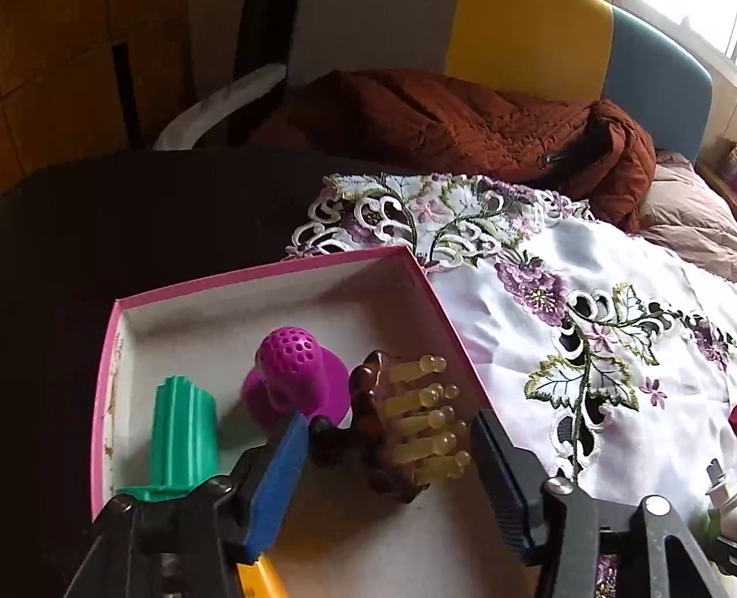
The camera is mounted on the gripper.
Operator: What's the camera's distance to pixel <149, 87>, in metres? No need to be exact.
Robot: Its depth is about 0.78 metres.
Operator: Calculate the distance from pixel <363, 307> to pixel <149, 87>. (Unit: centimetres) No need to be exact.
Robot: That's roughly 109 centimetres.
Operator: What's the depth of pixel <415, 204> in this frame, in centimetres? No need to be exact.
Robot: Roughly 28 centimetres from the viewpoint.
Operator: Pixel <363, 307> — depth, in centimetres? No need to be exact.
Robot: Approximately 21 centimetres.
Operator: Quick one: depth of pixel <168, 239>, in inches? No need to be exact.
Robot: 10 inches from the camera.
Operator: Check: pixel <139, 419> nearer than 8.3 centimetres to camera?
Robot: No
